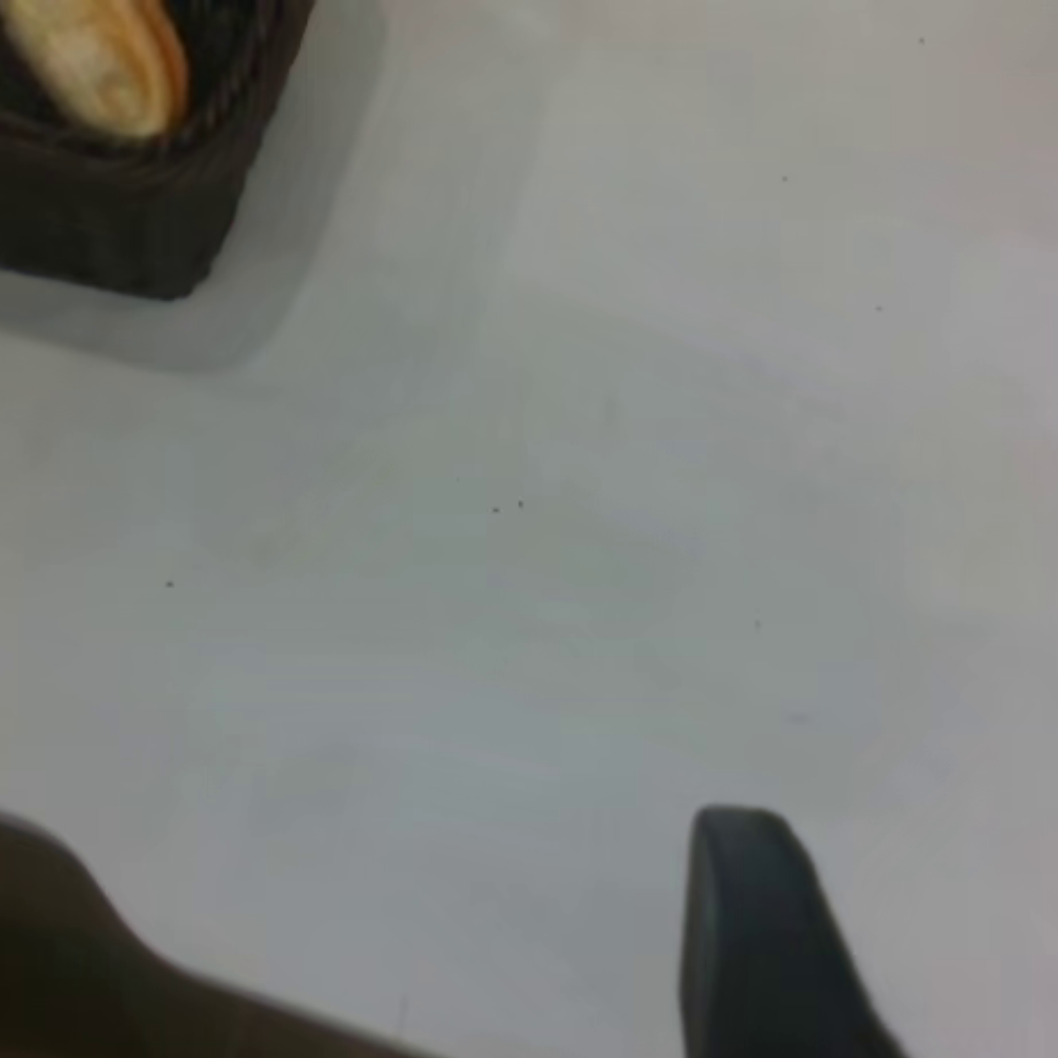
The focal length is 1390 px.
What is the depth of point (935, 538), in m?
0.468
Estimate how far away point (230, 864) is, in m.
0.414
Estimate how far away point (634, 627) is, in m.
0.451
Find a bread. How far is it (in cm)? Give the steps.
Location: (99, 56)
Opposite edges: (33, 72), (187, 72)
Apparent size = 187 - 33 = 154 px
Real size ≈ 4.3 cm
Depth = focal length * real size / apparent size = 1390 * 4.3 / 154 = 38.8 cm
